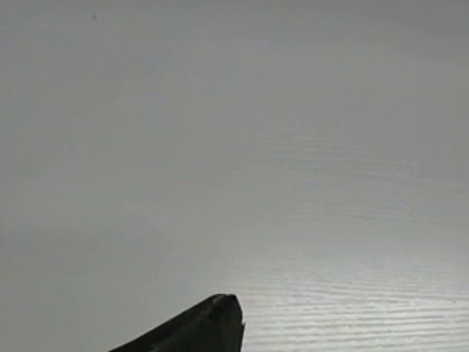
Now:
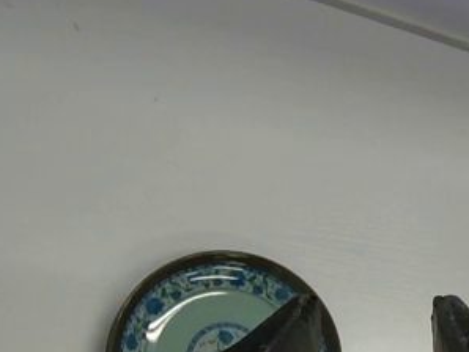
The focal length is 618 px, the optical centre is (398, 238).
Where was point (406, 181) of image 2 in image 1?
[386, 88]
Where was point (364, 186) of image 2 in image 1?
[339, 98]
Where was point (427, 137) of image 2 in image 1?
[407, 35]
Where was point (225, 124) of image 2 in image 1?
[176, 44]
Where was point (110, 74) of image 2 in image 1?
out of view
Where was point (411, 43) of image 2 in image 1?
out of view
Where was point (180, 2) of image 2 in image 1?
out of view
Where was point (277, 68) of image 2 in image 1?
out of view
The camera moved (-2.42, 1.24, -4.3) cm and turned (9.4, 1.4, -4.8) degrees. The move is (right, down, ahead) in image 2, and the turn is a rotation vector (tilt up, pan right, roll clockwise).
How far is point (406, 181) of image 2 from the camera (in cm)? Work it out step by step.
In image 1: (386, 88)
Lens distortion: small
Corrected for the turn = (386, 88) rotated by (-9.4, -1.4, 4.8) degrees = (379, 191)
Parallax in x = 379 - 406 = -27 px
Pixels from centre = 379 - 398 = -19 px
Depth = (focal length · move right - pixels from centre · move ahead) / parallax = (618 · (-2.42) - (-19) · (-4.3)) / (-27) = (-1495.56 - 81.7) / (-27) = -1577.26 / (-27) = 58.4 cm
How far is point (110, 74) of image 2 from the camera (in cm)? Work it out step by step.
In image 1: out of view, so can't triangulate
Depth ≈ 50.2 cm
